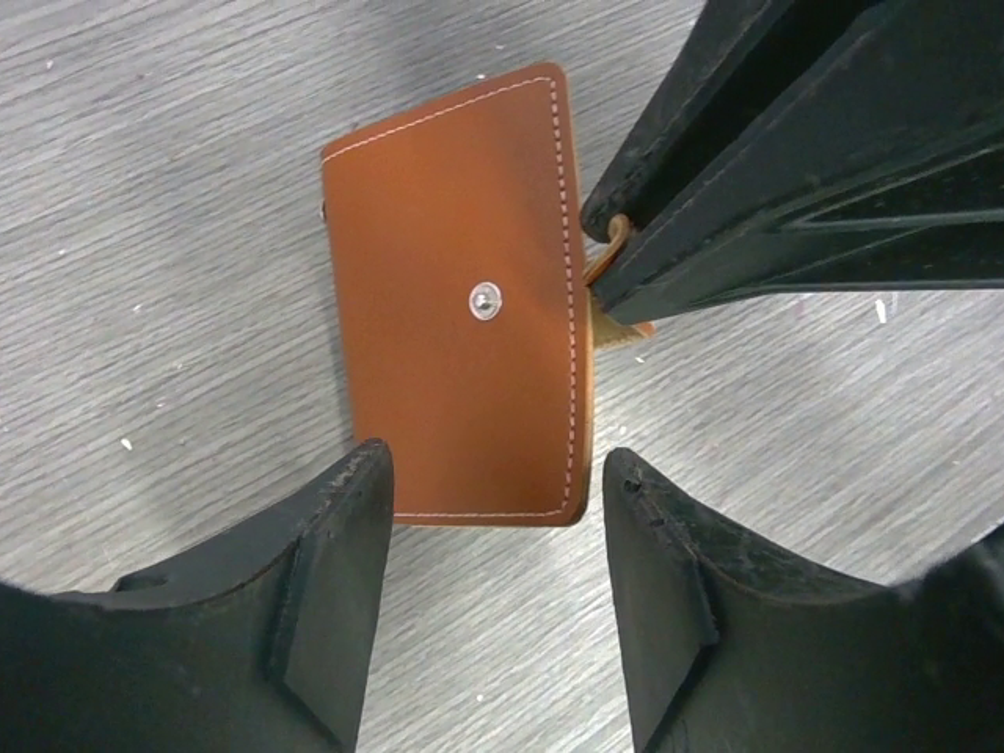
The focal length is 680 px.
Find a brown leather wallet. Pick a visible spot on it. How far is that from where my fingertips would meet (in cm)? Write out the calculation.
Where the fingertips would meet: pixel (495, 462), depth ≈ 14.9 cm
Brown leather wallet: pixel (449, 181), depth ≈ 15.9 cm
Forward = object depth - fingertip depth = 15.9 - 14.9 = 1.0 cm
Right of the fingertips ≈ -1.1 cm
Down from the fingertips ≈ -6.5 cm
Distance = √(forward² + right² + down²) = √(1.0² + (-1.1)² + (-6.5)²) = 6.7 cm
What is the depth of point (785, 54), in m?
0.088
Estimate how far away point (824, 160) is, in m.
0.076
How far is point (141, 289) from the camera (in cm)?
18.3
